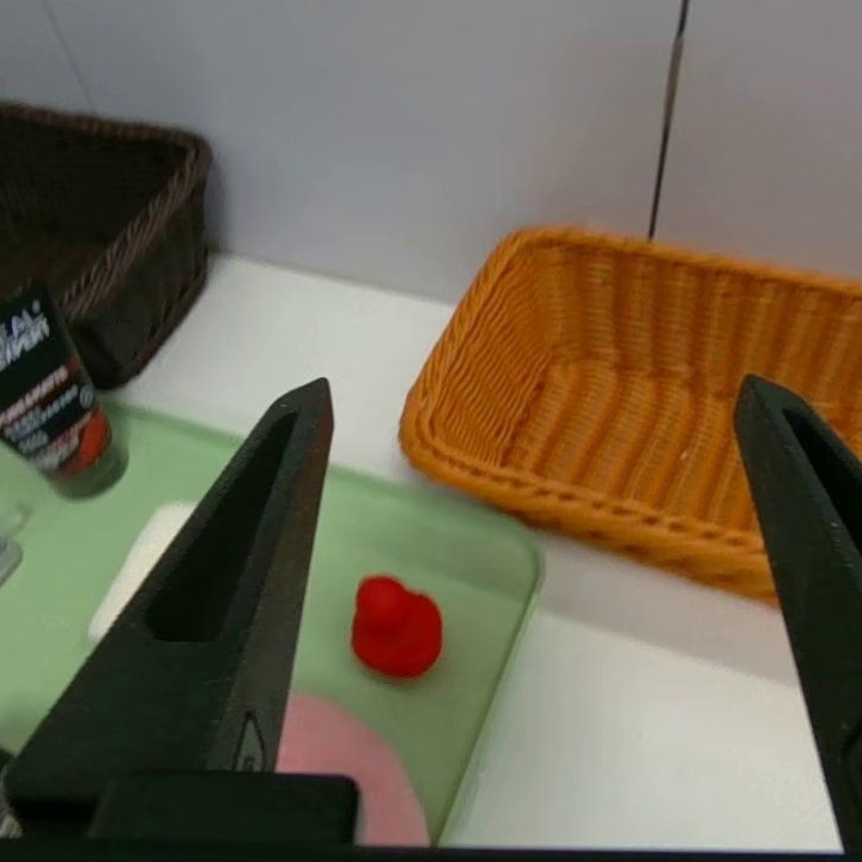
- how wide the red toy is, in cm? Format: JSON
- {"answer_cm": 4.3}
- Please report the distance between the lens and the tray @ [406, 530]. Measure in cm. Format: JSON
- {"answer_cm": 45.0}
